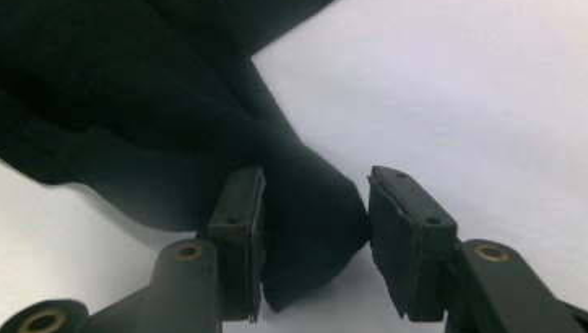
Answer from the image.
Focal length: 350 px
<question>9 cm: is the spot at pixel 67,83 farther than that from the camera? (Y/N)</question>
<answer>Y</answer>
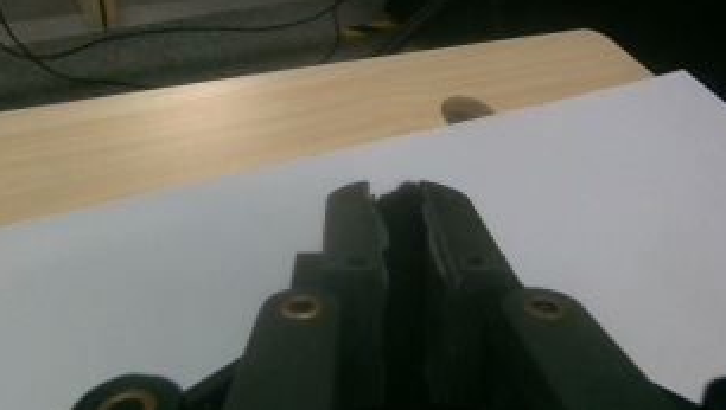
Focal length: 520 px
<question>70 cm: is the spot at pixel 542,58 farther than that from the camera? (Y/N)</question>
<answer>N</answer>
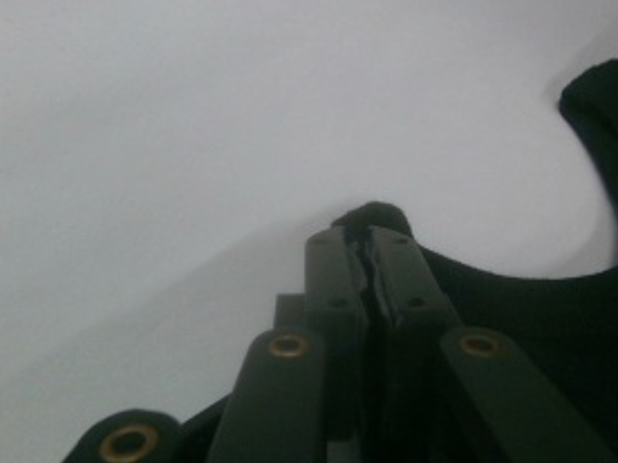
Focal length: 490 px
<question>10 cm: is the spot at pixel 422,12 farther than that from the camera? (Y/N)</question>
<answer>Y</answer>
